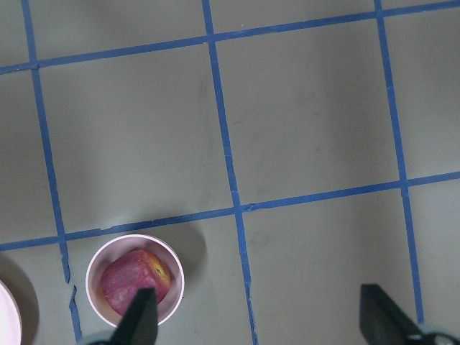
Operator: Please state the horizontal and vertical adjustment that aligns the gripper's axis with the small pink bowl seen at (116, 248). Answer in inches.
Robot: Left 6.6 inches, down 2.8 inches
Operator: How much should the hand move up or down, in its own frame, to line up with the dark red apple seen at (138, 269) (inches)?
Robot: Down 3.6 inches
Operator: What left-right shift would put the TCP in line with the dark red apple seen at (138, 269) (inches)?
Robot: Left 5.2 inches
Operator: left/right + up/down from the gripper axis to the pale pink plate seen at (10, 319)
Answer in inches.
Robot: Left 12.3 inches, down 6.6 inches
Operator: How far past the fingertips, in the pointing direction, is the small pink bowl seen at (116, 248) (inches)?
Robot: About 10.9 inches
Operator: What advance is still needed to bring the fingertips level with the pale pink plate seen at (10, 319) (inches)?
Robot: About 10.6 inches
